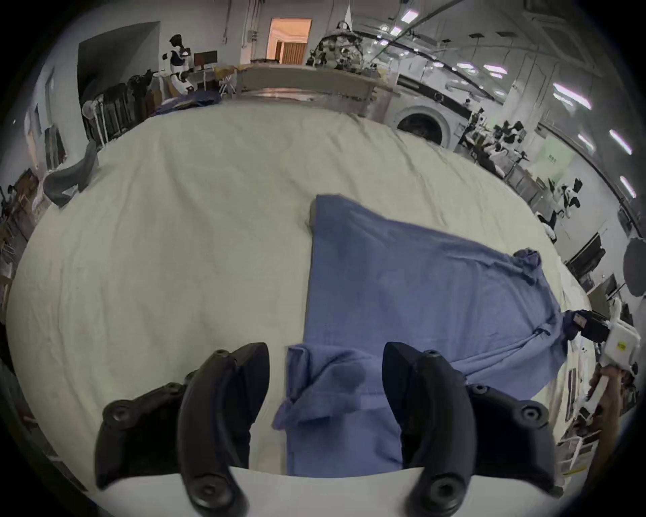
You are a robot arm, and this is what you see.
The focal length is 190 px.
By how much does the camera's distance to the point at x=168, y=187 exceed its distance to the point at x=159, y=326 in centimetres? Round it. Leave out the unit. 8
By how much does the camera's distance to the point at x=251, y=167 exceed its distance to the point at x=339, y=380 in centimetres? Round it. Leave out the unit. 13
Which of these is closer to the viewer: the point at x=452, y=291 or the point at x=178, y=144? point at x=452, y=291
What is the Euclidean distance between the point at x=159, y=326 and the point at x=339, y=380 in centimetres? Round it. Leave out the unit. 16
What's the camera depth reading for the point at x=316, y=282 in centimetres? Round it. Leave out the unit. 18
